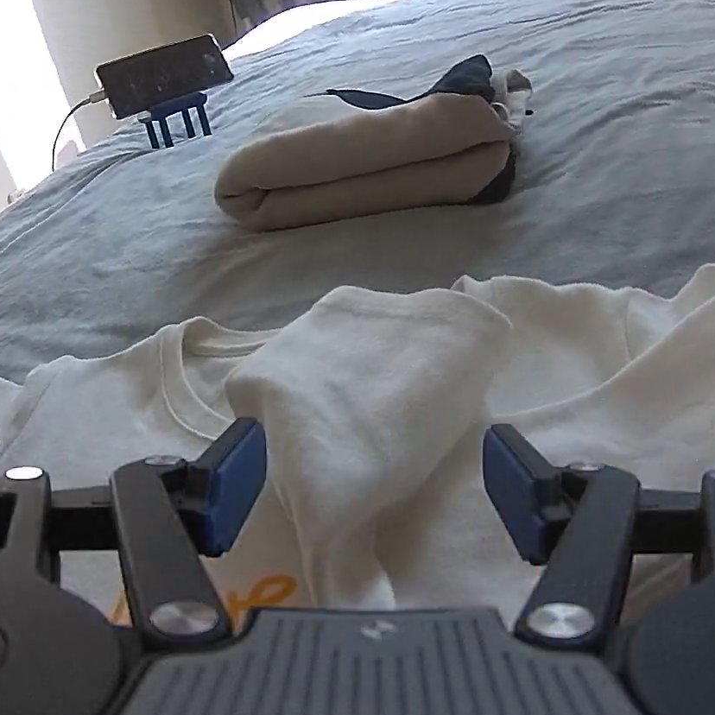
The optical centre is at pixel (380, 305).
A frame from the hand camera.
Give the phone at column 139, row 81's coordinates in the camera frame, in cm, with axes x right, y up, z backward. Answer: -27.7, 23.3, -70.4
